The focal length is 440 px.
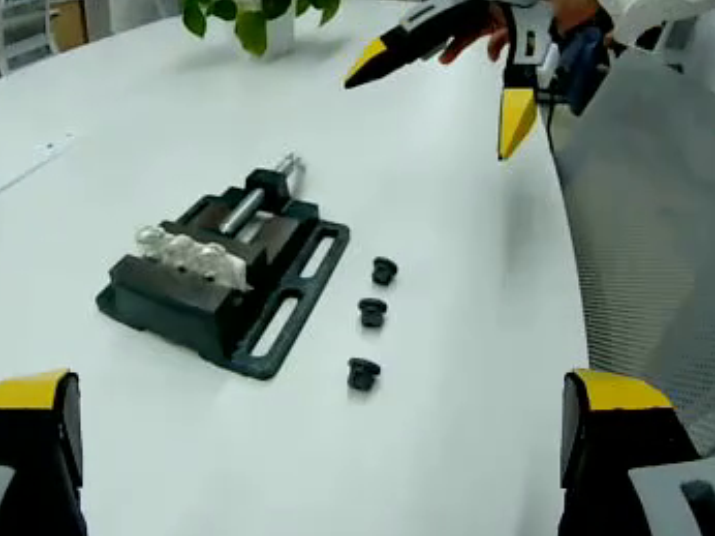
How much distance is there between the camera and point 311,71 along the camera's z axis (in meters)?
0.749

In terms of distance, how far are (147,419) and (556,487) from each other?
226mm

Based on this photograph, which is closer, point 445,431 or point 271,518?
point 271,518

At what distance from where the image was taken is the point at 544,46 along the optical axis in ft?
0.887

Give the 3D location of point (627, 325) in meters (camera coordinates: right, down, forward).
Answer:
(0.198, 0.050, 0.276)

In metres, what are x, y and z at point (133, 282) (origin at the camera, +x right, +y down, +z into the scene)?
(-0.134, 0.012, 0.239)

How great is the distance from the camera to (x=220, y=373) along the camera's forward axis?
24.8cm

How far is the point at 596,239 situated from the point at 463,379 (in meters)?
0.203

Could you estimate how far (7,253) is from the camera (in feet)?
1.000

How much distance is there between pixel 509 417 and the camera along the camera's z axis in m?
0.236

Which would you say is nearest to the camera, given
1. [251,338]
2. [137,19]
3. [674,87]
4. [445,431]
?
[445,431]

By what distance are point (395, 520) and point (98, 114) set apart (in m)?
0.683

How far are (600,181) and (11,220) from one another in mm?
599

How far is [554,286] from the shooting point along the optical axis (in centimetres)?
32.8

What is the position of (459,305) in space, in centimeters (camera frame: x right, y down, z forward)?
(7.4, 2.8, 30.9)

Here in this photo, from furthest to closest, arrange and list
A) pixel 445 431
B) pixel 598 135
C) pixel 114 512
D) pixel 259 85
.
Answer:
pixel 259 85
pixel 598 135
pixel 445 431
pixel 114 512

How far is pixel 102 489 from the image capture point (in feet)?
0.579

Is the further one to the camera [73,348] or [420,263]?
[420,263]

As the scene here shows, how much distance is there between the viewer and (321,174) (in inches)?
17.75

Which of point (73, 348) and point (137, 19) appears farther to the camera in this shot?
point (137, 19)

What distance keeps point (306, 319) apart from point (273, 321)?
0.022 m

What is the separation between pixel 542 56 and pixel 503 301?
0.594 ft

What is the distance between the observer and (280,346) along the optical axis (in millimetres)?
261
